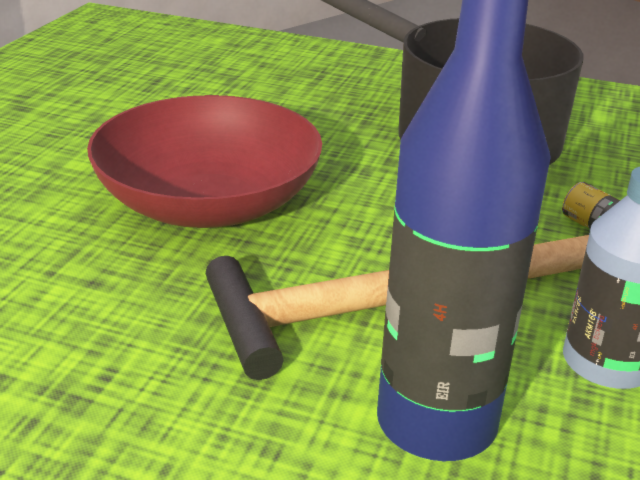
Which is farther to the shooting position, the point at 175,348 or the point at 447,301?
the point at 175,348

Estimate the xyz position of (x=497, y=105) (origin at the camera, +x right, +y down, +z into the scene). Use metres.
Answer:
(0.083, -0.063, 0.409)

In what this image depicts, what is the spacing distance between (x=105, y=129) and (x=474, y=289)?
42.4 centimetres

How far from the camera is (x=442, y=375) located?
18.90 inches

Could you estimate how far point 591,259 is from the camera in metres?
0.548

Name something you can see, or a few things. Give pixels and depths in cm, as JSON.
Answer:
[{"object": "hammer", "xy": [326, 300], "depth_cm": 61.2}]

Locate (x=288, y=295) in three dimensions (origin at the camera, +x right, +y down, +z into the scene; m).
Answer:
(-0.022, 0.038, 0.607)

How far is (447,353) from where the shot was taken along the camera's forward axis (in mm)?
471

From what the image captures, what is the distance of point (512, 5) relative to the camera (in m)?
0.393

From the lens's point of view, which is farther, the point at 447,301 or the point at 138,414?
the point at 138,414

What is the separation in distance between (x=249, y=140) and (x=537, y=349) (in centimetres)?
34.4

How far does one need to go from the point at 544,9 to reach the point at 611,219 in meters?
3.777

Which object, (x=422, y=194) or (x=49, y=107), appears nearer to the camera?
(x=422, y=194)

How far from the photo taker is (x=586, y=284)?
557 mm

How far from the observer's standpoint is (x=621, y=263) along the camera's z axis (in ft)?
1.731

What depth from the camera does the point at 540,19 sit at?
12.911ft

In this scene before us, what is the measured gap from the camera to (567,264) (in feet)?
2.197

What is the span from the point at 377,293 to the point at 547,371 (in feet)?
0.418
